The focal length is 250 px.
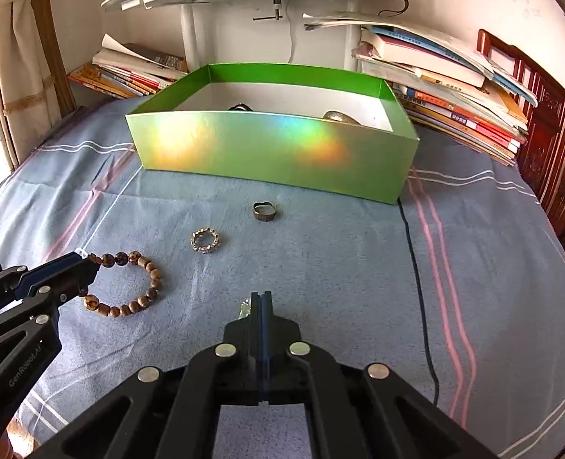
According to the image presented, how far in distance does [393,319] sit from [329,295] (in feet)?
0.159

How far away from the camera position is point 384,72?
0.941 feet

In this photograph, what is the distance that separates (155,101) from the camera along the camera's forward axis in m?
0.238

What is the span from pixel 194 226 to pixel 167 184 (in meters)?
0.073

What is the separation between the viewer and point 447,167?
271 millimetres

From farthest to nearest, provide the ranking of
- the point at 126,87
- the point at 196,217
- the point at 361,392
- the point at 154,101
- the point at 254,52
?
the point at 254,52, the point at 126,87, the point at 154,101, the point at 196,217, the point at 361,392

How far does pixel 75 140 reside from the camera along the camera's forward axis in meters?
0.335

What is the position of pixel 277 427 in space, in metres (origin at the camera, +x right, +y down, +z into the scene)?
(0.000, 0.106, 0.105)

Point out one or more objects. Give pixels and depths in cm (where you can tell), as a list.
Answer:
- open green box (265, 158): 21.7 cm
- pale green bead charm (244, 309)
- black cable (417, 277)

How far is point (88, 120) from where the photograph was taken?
15.52 inches

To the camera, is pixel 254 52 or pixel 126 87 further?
pixel 254 52

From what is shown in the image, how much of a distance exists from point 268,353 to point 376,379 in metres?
0.038

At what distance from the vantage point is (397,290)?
0.167 metres

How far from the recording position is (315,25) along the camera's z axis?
25.0cm

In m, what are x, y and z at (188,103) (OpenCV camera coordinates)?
(-0.129, -0.180, 0.307)

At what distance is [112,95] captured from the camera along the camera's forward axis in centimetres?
43.1

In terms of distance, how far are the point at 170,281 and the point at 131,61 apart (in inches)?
19.08

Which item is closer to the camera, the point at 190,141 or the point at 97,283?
the point at 97,283
